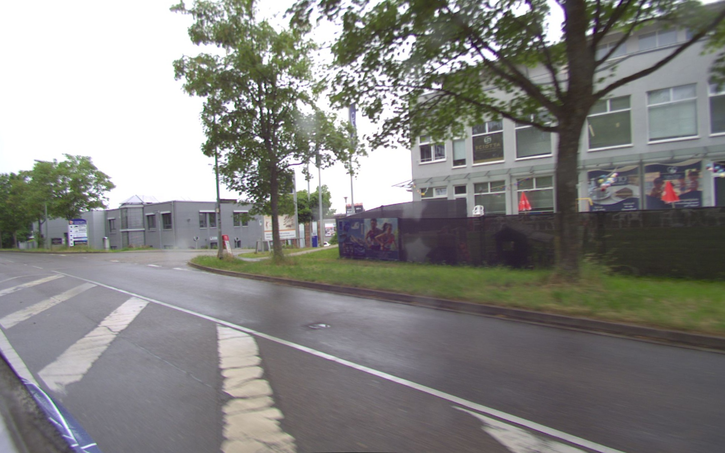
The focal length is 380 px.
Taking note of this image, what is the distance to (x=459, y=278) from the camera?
8.17m

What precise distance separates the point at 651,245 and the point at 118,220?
186 ft

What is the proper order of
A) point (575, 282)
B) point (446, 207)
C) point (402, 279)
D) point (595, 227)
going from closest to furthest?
point (575, 282)
point (402, 279)
point (595, 227)
point (446, 207)

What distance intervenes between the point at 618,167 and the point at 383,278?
54.9 feet

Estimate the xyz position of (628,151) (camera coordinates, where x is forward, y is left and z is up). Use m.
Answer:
(18.89, -13.61, 3.59)

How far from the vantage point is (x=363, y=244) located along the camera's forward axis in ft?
54.3

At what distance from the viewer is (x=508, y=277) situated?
8058 mm

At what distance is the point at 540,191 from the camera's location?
21.4 m

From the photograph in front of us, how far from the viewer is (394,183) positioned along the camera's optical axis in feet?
83.5

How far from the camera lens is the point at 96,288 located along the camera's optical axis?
995 centimetres

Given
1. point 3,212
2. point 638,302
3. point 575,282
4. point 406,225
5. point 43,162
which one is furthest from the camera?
point 3,212

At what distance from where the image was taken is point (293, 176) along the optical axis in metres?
15.0

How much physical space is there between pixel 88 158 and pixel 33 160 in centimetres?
682

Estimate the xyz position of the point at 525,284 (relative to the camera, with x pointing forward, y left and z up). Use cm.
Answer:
(746, -334, -113)

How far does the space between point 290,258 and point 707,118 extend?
19620mm

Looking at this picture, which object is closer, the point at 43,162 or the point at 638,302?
the point at 638,302

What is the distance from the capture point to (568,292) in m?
6.52

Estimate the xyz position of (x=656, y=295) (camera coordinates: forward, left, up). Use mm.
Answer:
(5920, -4706, -1069)

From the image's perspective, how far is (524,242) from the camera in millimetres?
12185

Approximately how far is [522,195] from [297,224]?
535 inches

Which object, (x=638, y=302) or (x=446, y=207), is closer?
(x=638, y=302)

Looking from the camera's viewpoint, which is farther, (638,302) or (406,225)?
(406,225)

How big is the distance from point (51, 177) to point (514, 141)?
127ft
